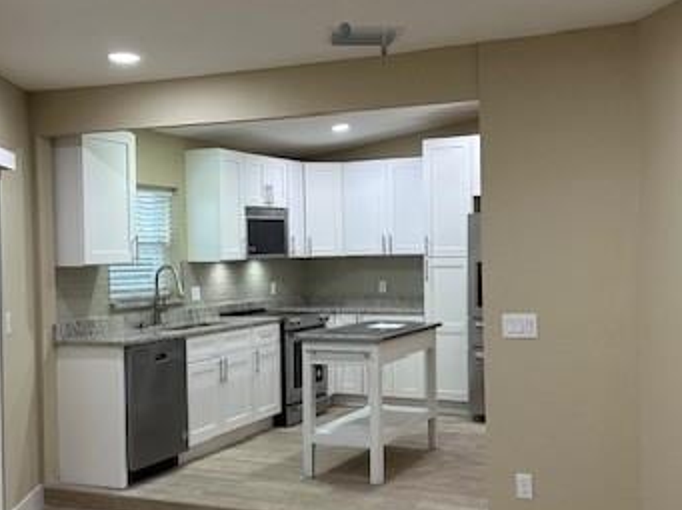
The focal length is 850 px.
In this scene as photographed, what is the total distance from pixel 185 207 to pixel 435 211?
2135 millimetres

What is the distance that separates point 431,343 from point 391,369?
157 cm

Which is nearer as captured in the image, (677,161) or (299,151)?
(677,161)

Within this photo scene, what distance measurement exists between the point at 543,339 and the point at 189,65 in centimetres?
235

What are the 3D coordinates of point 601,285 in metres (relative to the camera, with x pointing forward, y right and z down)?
(3.95, 1.20, 0.14)

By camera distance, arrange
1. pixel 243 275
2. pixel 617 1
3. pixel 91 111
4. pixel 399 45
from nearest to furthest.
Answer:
pixel 617 1, pixel 399 45, pixel 91 111, pixel 243 275

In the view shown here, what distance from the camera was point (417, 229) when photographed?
318 inches

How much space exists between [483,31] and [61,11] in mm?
1870

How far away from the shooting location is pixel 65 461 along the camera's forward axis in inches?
210

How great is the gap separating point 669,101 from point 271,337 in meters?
4.16

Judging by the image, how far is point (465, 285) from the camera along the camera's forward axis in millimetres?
7242

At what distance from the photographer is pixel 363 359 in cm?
542

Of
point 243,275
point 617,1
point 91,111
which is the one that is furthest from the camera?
point 243,275

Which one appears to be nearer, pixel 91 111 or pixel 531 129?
pixel 531 129

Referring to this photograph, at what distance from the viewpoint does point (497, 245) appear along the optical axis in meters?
4.15

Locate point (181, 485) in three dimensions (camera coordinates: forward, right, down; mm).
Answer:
(5334, -1012, 1455)

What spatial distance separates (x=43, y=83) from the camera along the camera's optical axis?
497 cm

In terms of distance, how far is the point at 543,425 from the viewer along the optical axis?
405 cm

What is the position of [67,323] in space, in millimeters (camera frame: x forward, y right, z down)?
(5546, -1796, 447)

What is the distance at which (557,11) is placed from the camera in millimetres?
3674

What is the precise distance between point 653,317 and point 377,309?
478 centimetres

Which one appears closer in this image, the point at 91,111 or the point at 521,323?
the point at 521,323

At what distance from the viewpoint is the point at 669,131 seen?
3625 millimetres
